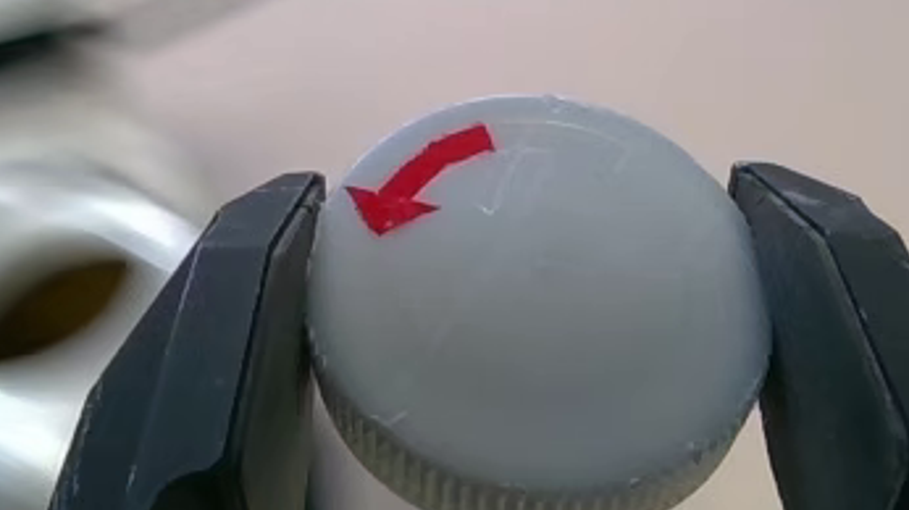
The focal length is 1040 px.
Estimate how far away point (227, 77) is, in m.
0.535
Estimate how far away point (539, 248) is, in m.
0.113
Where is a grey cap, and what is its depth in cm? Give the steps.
Pixel: (534, 311)
Endpoints: (308, 330), (764, 308)
Apparent size = sqrt((764 - 308)^2 + (330 - 308)^2) = 457 px
Actual size ≈ 4.9 cm
Distance from the camera = focal length * actual size / apparent size = 1040 * 4.9 / 457 = 11.2 cm
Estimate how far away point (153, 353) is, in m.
0.091
